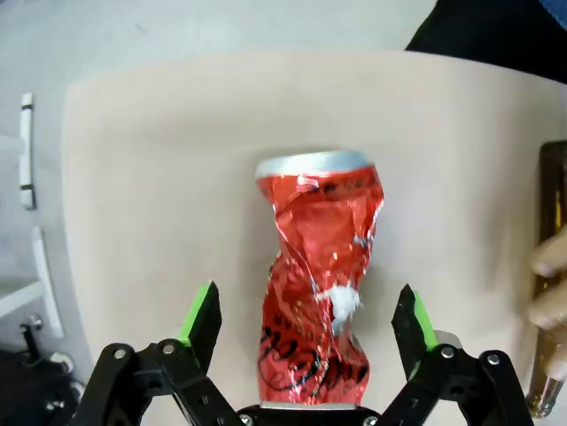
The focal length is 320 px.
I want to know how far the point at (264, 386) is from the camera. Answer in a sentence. The point at (264, 386) sits about 5.4 in away.
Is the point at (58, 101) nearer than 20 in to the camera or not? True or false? False.
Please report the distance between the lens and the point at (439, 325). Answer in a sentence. The camera is 6.7 in from the point at (439, 325).
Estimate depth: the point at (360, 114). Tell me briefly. Close to 6.2 in.
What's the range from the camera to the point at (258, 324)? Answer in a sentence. I'd say 6.8 in.
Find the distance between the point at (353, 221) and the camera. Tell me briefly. About 4.8 in.
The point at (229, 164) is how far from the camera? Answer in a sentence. I'd say 6.4 in.
